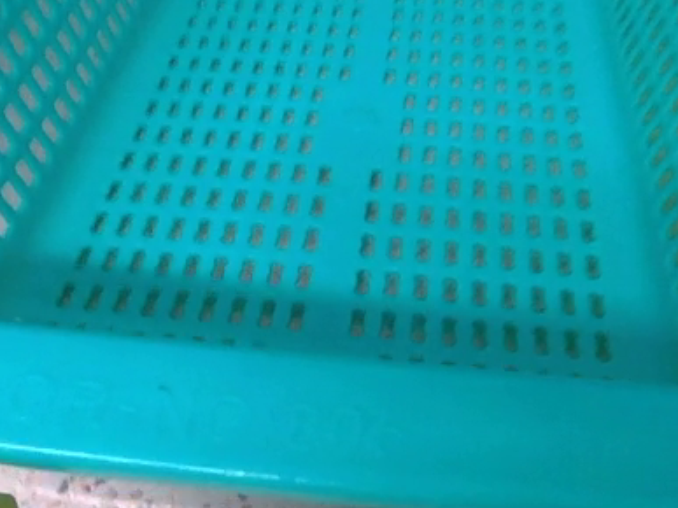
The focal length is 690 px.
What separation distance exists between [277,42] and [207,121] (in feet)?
0.184

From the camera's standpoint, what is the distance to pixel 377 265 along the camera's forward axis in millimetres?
221

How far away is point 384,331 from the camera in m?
0.208

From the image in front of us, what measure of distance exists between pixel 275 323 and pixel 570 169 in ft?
0.401

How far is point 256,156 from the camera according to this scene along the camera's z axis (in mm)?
253

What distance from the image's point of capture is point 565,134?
0.259 m

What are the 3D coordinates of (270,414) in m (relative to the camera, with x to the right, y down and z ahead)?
(-0.008, 0.019, 0.081)

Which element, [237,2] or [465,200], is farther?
[237,2]

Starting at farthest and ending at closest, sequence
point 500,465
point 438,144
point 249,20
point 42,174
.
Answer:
point 249,20
point 438,144
point 42,174
point 500,465

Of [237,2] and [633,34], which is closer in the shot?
[633,34]

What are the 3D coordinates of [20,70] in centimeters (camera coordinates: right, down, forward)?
(-10.1, -5.8, 22.0)

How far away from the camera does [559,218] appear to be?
23.4 cm

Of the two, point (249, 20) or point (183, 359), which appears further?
point (249, 20)

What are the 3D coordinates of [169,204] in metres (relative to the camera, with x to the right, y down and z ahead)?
(-0.058, -0.017, 0.238)

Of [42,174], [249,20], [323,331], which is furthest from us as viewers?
[249,20]

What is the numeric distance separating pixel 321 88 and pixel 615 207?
4.81 inches

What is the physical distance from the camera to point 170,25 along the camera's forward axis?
0.302 metres

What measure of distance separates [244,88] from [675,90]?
15.8 centimetres

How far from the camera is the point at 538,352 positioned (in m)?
0.202

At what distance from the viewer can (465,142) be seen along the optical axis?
25.8cm

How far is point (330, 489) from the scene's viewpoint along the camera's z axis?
0.077 meters

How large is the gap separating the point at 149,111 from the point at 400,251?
0.381 ft

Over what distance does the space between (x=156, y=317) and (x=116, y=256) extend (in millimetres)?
30
